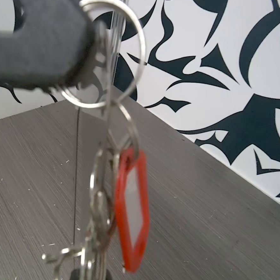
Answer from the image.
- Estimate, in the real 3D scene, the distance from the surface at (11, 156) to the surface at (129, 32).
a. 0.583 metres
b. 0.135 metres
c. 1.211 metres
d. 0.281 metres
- a
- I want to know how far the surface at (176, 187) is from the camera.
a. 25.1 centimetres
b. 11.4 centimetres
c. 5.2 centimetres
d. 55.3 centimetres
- d
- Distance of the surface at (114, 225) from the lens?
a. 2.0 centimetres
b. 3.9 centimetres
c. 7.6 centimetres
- c
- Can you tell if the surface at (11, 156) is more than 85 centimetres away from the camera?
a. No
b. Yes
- a
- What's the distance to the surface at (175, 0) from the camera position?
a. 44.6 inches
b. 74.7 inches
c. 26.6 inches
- c
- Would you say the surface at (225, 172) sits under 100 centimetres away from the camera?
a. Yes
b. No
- a
